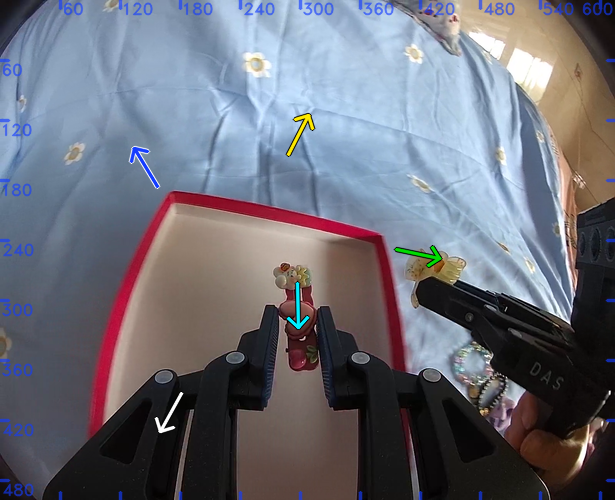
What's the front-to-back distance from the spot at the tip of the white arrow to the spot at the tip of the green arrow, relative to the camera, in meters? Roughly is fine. approximately 0.09 meters
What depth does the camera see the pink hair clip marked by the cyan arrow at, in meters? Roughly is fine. approximately 0.12 meters
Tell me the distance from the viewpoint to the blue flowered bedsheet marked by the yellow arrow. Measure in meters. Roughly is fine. approximately 0.33 meters
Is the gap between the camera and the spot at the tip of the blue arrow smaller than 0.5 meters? yes
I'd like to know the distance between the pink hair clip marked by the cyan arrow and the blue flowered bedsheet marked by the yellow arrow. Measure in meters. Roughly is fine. approximately 0.33 meters
